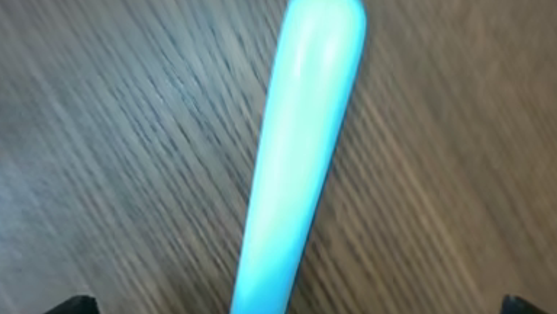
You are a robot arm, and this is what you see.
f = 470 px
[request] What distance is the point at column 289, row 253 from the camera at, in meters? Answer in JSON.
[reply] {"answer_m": 0.122}
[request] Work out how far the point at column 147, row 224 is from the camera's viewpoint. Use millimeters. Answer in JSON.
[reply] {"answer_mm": 124}
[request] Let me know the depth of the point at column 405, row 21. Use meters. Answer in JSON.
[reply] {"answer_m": 0.136}
